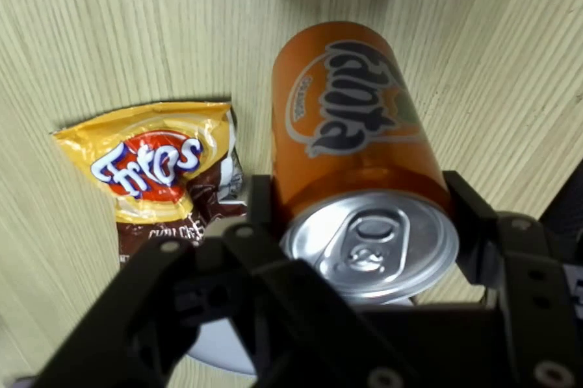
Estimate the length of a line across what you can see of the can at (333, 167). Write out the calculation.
Real span ≈ 5.2 cm
Opposite edges: (272, 182), (429, 146)
Span in pixels = √((429 − 272)² + (182 − 146)²) = 161 px
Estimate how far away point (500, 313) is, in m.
0.093
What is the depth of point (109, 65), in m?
0.284
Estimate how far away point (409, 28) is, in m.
0.258
